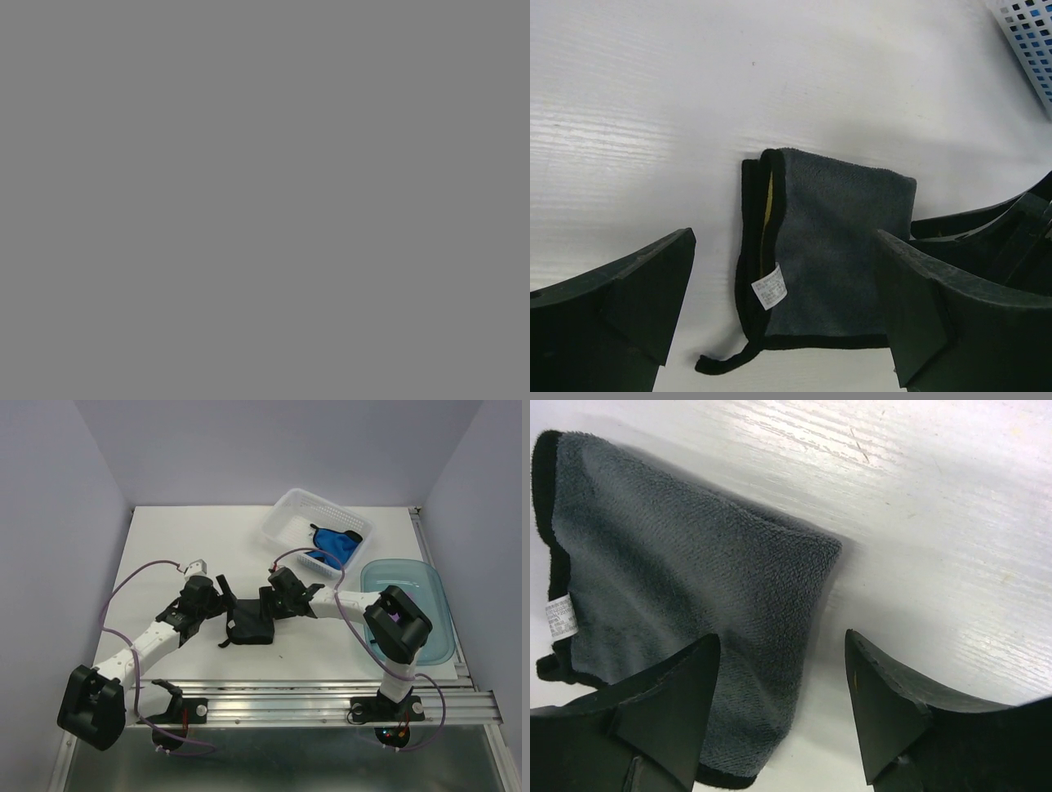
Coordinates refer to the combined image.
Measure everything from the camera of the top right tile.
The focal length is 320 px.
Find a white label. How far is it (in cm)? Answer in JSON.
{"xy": [770, 290], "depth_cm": 21.6}
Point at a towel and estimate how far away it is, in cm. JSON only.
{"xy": [840, 245], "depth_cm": 24.8}
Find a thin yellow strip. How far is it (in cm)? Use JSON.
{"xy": [769, 198], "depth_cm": 21.8}
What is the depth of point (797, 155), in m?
0.223
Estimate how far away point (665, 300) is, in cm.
11.7
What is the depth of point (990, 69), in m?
0.325
